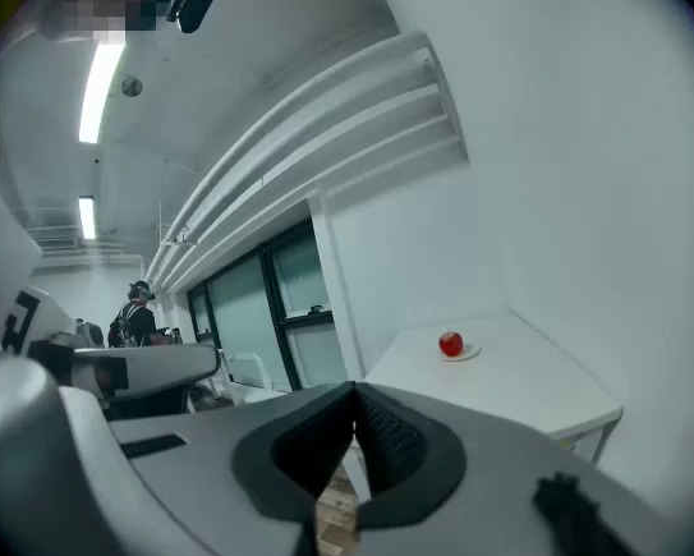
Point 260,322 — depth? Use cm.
Point 260,322 sits about 212.7 cm away.
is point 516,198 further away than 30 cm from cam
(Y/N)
Y.
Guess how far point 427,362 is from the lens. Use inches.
About 22.8 in from the camera.
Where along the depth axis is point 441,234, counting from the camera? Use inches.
Maybe 37.2 in.
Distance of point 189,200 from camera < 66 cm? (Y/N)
N.
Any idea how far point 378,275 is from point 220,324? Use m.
Estimated: 2.706 m.
